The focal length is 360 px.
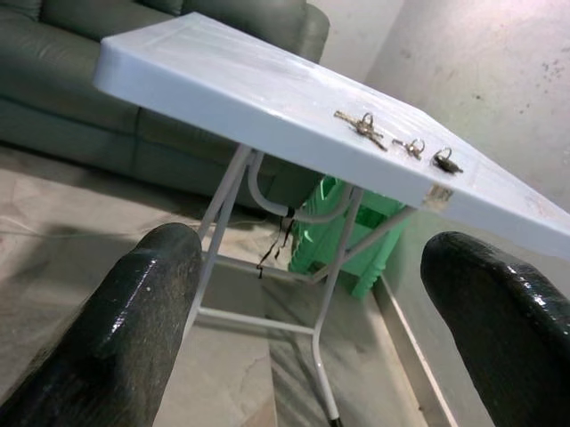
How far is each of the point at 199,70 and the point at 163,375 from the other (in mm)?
371

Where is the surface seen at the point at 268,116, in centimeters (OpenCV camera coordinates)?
(-2.3, -9.4, 36.4)

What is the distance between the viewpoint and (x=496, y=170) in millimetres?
727

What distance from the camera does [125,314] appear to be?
61mm

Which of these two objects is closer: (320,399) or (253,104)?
(253,104)

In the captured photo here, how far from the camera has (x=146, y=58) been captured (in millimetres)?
331

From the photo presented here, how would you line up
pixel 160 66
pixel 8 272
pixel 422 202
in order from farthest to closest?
pixel 8 272 → pixel 422 202 → pixel 160 66

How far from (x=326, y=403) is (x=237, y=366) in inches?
10.29

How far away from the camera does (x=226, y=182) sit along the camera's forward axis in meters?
0.763

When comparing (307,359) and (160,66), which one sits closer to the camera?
(160,66)

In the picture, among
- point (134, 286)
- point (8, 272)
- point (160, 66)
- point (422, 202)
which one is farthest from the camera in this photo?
point (8, 272)

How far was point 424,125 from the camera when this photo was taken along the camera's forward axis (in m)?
0.857

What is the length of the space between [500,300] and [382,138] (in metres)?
0.474

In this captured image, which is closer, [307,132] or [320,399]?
[307,132]

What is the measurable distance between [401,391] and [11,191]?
4.713 ft

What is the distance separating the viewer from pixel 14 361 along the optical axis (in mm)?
796

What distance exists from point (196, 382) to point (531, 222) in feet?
2.700

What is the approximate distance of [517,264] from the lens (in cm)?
7.6

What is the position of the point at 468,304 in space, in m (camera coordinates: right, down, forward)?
(0.040, 0.021, 0.081)

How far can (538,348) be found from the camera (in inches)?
2.43

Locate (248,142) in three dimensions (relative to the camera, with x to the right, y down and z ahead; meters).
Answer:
(-0.043, -0.069, 0.368)

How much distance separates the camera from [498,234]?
1.541 ft
